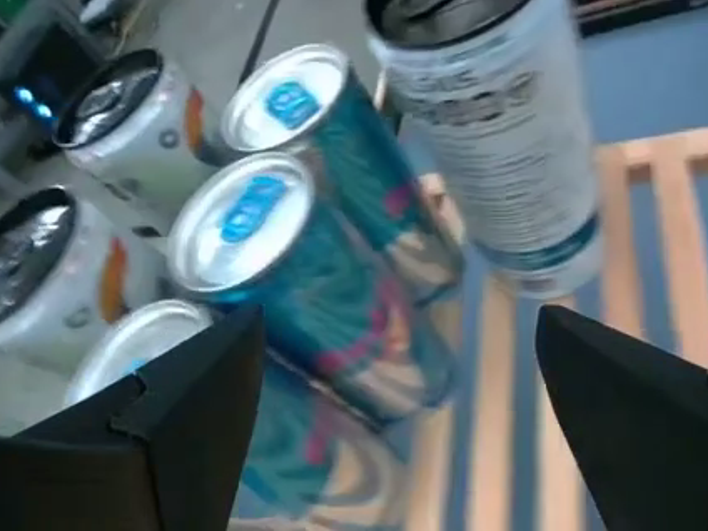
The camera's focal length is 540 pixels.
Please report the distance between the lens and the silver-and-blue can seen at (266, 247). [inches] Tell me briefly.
It's roughly 6 inches from the lens.
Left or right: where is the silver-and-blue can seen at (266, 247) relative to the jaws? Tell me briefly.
Left for the silver-and-blue can seen at (266, 247).
